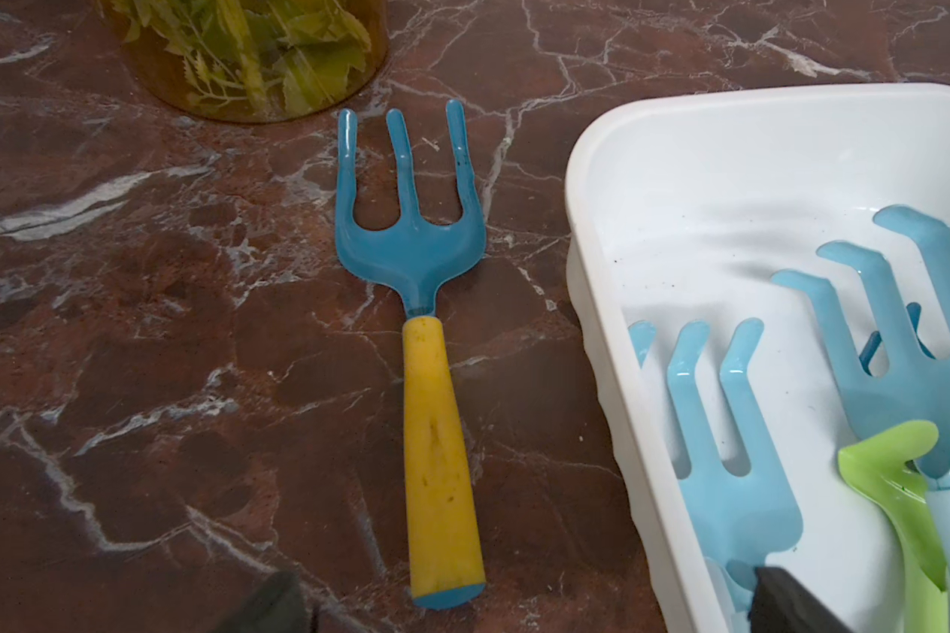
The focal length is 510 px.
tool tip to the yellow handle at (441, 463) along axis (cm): 8
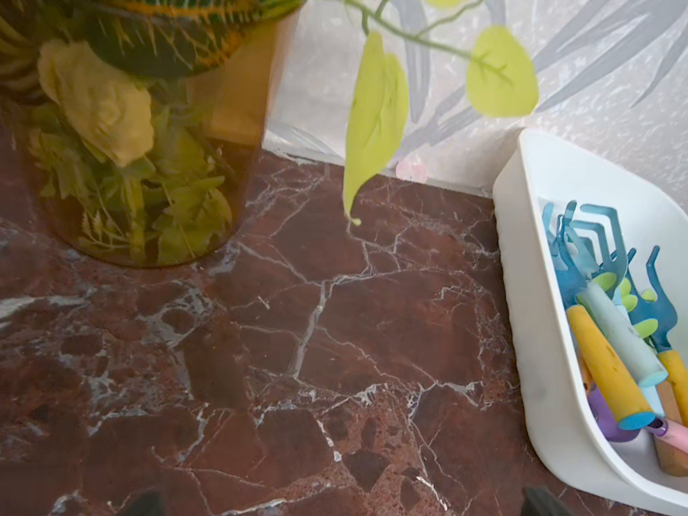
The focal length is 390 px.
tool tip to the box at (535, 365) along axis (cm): 18
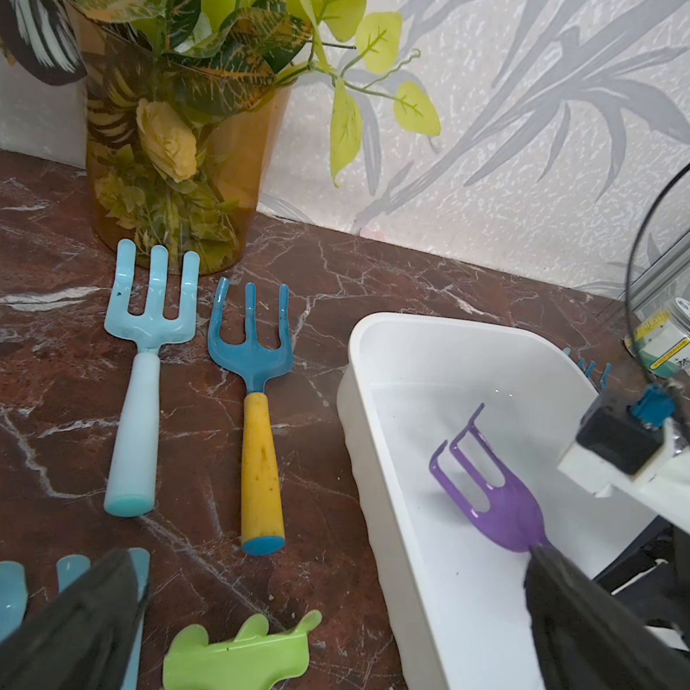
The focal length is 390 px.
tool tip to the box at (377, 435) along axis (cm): 13
